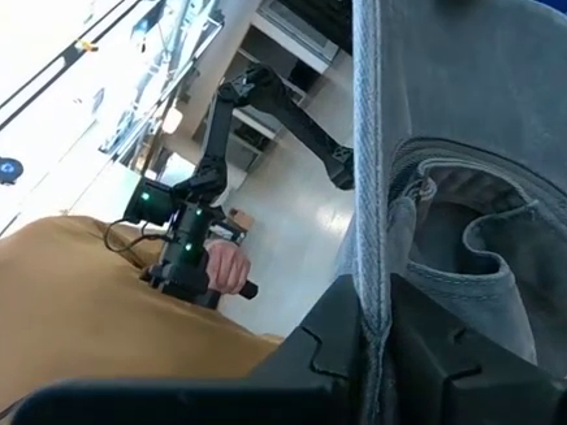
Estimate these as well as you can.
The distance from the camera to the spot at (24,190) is 4.37 m.
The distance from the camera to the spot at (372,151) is 0.09 m.
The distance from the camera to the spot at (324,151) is 0.87 m.
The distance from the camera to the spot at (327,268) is 3.29 m.
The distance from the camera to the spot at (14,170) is 4.33 m.
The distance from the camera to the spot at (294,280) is 3.81 m.
